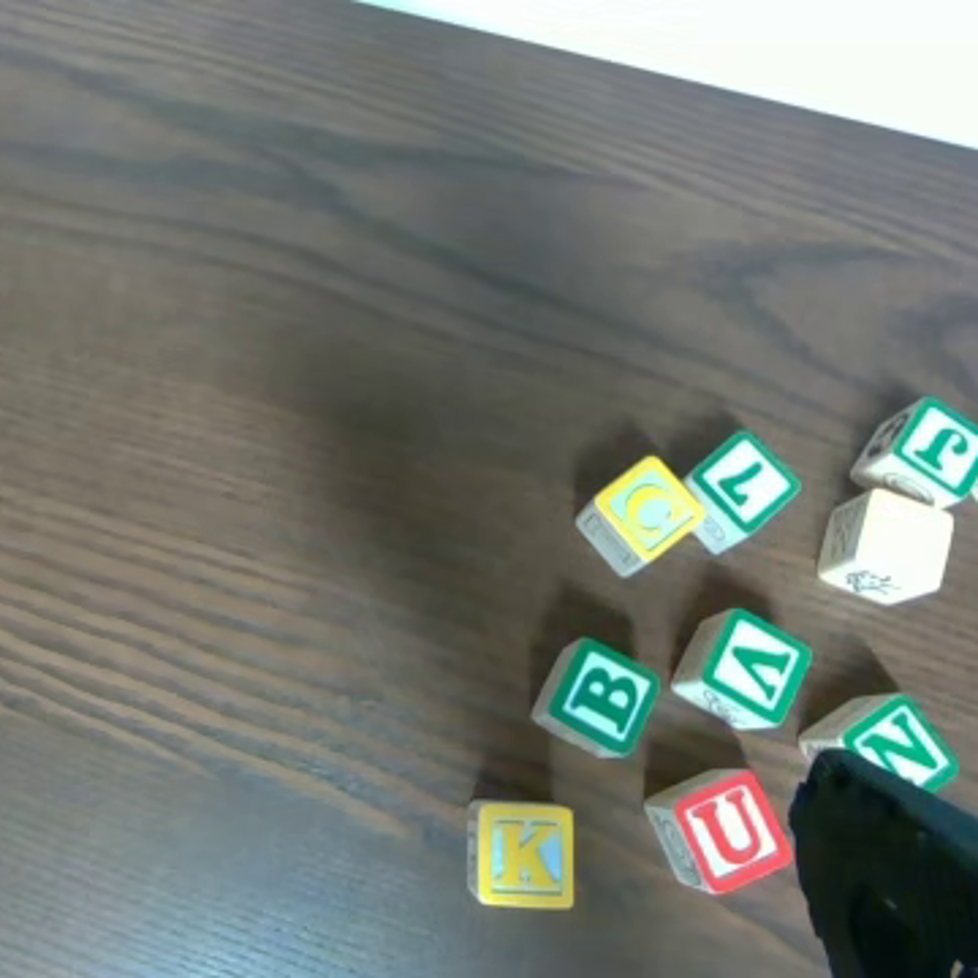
The cube at <726, 846> measures 3.7 centimeters across.
